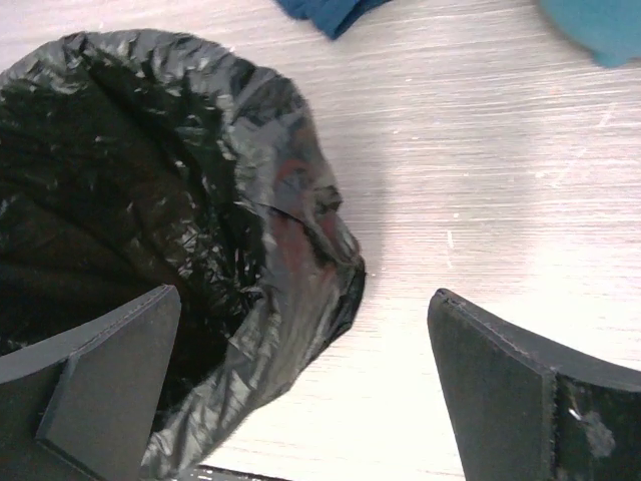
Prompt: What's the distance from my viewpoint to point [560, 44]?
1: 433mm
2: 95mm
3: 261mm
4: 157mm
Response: 1: 433mm

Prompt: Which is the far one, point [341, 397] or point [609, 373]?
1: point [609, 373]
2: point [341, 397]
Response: 2: point [341, 397]

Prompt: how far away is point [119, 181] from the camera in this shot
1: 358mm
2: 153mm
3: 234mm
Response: 1: 358mm

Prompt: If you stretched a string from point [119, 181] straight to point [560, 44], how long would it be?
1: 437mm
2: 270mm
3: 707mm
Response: 1: 437mm

